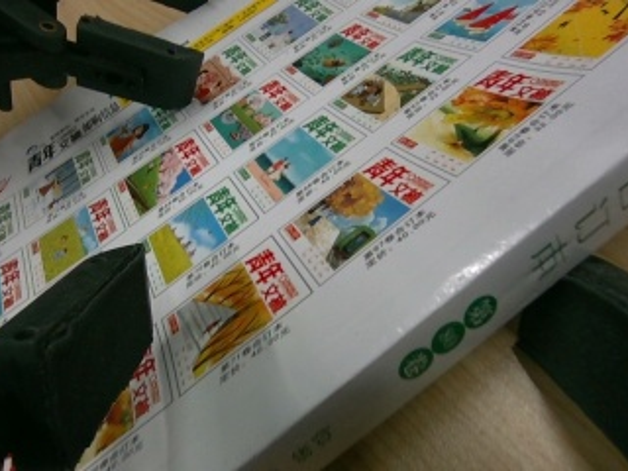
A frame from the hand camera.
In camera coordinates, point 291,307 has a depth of 3.5in.
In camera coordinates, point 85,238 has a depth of 5.2in.
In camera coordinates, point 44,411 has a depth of 2.2in.
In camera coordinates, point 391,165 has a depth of 3.9in.
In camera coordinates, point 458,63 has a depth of 4.4in.
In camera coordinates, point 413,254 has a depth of 3.3in.
